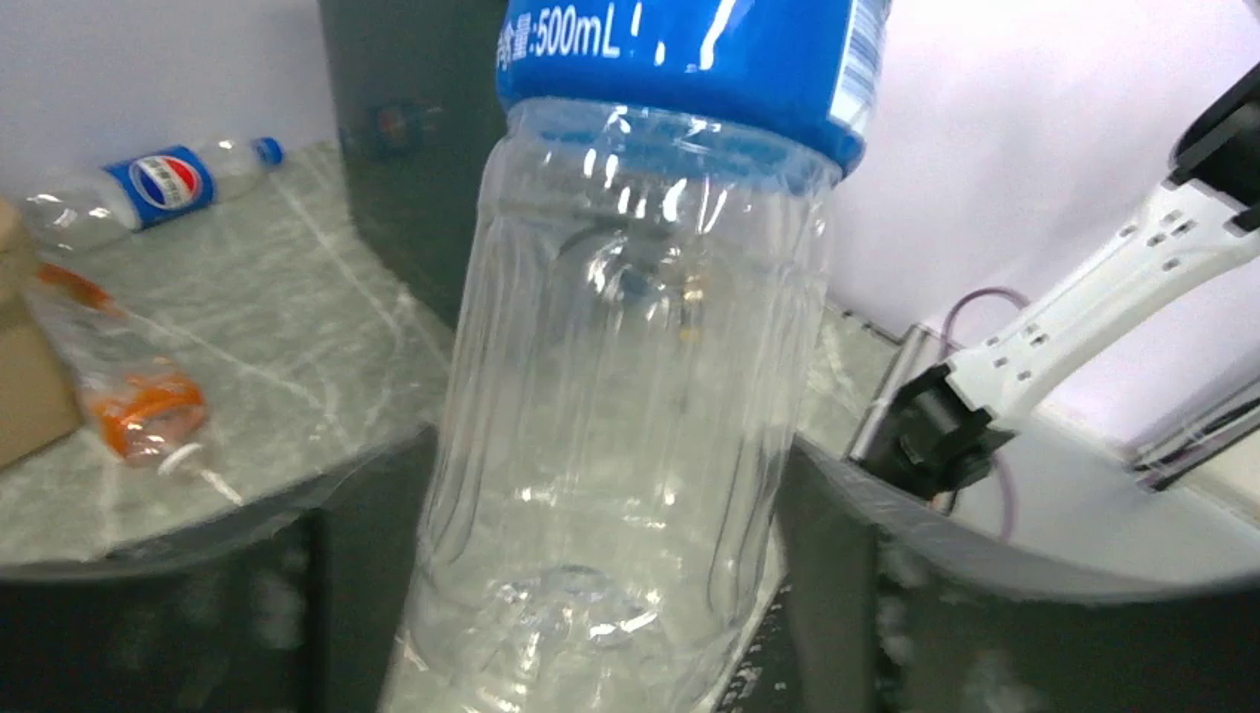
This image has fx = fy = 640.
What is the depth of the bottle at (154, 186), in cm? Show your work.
Actual size ~ 5.8 cm
Edges: (145, 156), (164, 220)
Apparent size = sqrt((164 - 145)**2 + (220 - 156)**2) = 67 px
Depth = focal length * actual size / apparent size = 640 * 5.8 / 67 = 55.4 cm
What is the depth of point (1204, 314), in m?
0.641
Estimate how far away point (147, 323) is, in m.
0.538
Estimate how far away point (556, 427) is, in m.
0.109
